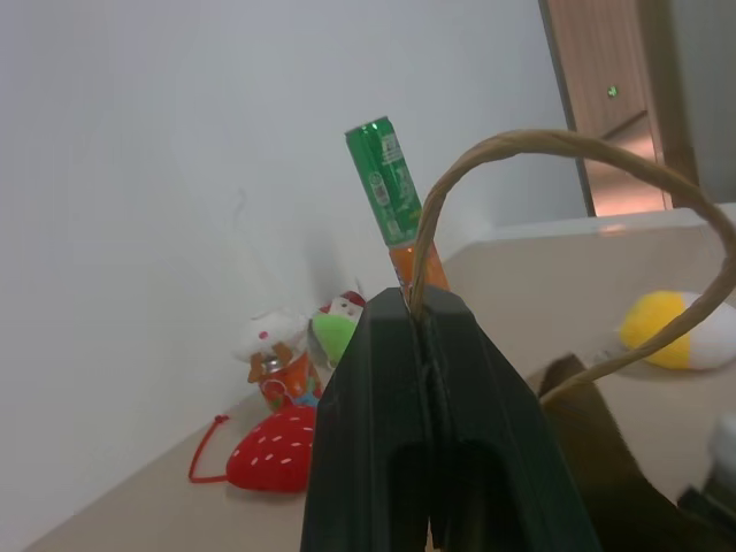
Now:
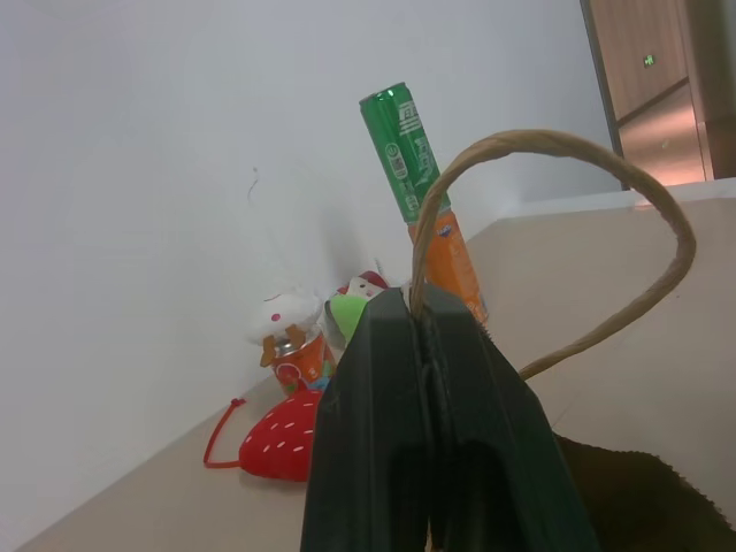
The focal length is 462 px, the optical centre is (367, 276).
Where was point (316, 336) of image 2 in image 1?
[302, 353]
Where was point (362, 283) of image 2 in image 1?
[344, 302]
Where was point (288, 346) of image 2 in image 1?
[274, 363]
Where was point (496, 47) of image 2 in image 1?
[470, 80]
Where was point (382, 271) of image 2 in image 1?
[362, 292]
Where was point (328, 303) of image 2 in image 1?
[311, 321]
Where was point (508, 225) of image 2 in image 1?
[482, 248]
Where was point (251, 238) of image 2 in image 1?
[237, 259]
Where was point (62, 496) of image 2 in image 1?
[44, 514]
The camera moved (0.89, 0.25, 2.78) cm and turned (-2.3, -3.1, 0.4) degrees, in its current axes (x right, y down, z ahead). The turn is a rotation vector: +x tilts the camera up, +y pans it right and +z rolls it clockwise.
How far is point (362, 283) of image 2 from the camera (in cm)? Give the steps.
Match in image 1: (344, 302)
Lens distortion: small
Without the rotation = (344, 302) rotated by (2.3, 3.1, -0.4) degrees = (369, 283)
Disparity in x = 369 − 362 = 7 px, too small to triangulate
Estimated depth ≈ 60.3 cm
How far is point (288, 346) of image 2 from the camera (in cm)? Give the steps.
Match in image 1: (274, 363)
Lens distortion: small
Without the rotation = (274, 363) rotated by (2.3, 3.1, -0.4) degrees = (301, 344)
Disparity in x = 301 − 288 = 13 px
Pixels from centre = 301 − 367 = -66 px
Depth = (focal length × move right − pixels from centre × move ahead) ÷ disparity = (462 × 0.89 − (-66) × 2.78) ÷ 13 = (411.18 − (-183.48)) ÷ 13 = 594.66 ÷ 13 = 45.7 cm
